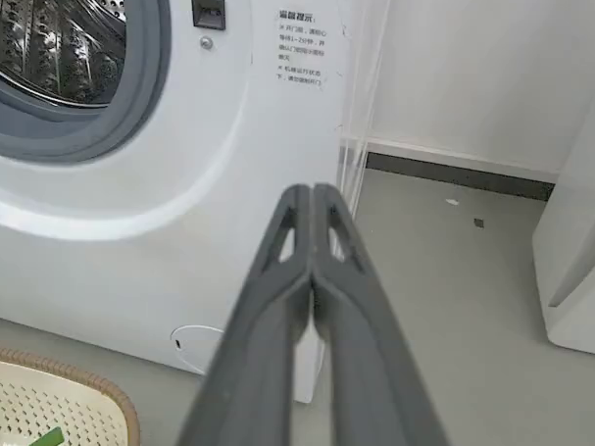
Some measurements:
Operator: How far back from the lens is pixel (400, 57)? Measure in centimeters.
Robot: approx. 79.9 centimeters
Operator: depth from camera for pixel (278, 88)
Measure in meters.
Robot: approx. 0.315 meters
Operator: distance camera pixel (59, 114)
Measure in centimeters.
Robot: approx. 50.0 centimeters
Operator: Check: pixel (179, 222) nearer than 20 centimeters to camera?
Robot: no
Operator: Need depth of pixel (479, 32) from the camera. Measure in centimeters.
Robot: approx. 73.8 centimeters
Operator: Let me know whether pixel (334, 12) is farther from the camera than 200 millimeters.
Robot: yes
